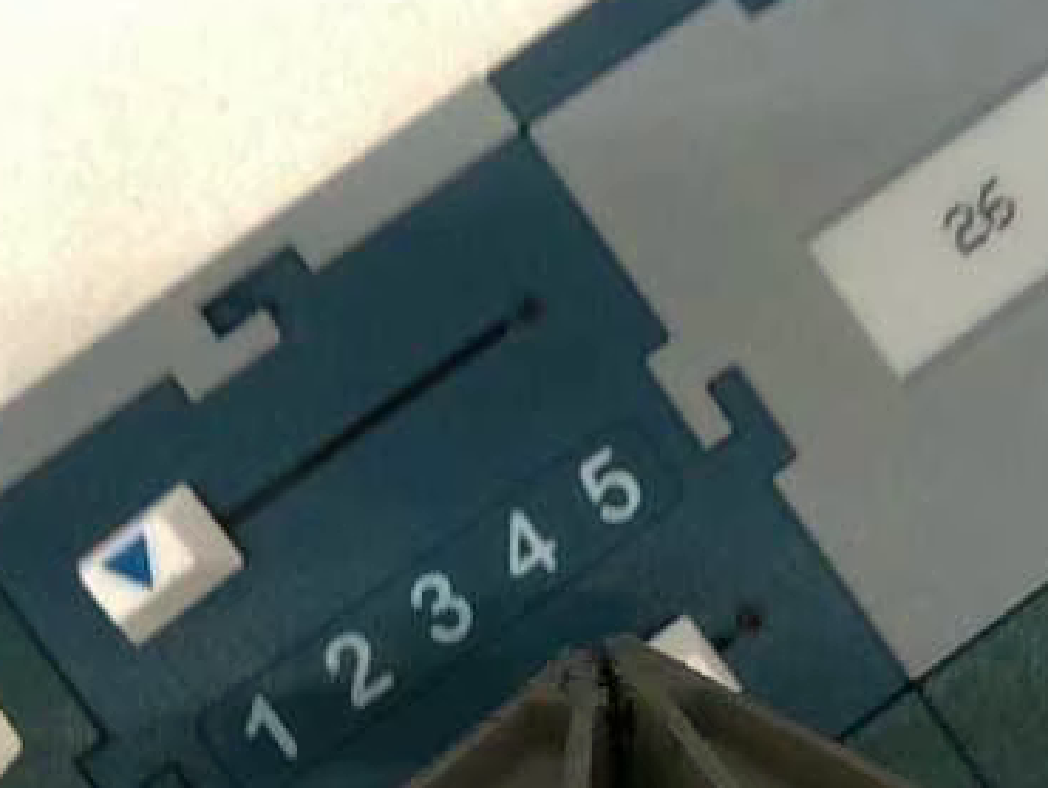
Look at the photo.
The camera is 10 inches above the table.
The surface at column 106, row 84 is 0 inches above the table.
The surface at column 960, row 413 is 3 inches above the table.
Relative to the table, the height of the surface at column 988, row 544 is 3 inches.
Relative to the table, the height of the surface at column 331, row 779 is 3 inches.
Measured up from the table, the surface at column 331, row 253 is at 3 inches.
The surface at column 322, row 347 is 3 inches above the table.
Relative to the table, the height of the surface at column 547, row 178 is 3 inches.
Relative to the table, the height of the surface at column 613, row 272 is 3 inches.
